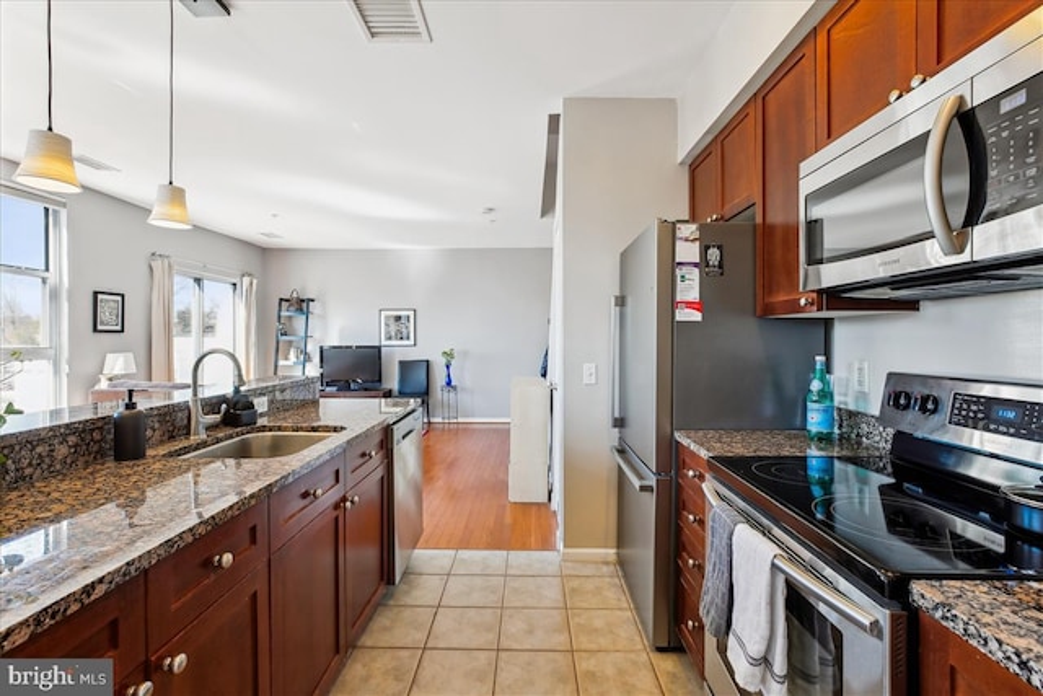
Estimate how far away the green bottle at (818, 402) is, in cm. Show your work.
Edges: (820, 355), (820, 439)
True size ≈ 31.3 cm
Size in the image = 439 - 355 = 84 px
Focal length ≈ 470 px
Distance = focal length × true size / size in the image = 470 × 31.3 / 84 = 175.1 cm
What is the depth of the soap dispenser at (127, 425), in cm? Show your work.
Edges: (129, 389), (129, 461)
True size ≈ 21.6 cm
Size in the image = 461 - 389 = 72 px
Distance = focal length × true size / size in the image = 470 × 21.6 / 72 = 141.0 cm
